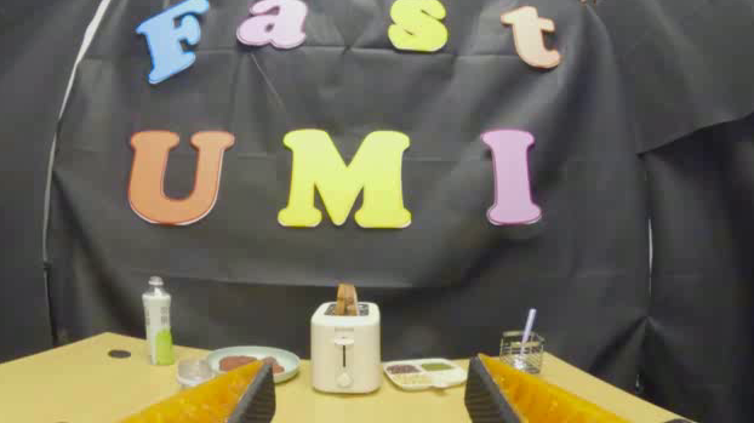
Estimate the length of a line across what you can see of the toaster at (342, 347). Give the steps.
True span ~ 11.8 cm
Endpoints: (310, 347), (380, 347)
Apparent span = 380 - 310 = 70 px
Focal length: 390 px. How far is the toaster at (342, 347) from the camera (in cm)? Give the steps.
Depth = focal length * true span / apparent span = 390 * 11.8 / 70 = 65.7 cm
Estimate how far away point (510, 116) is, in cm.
101.7
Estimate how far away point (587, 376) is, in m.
0.623
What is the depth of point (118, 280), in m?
0.841
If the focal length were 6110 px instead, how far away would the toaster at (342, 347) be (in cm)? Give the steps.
Depth = focal length * true span / apparent span = 6110 * 11.8 / 70 = 1030.0 cm
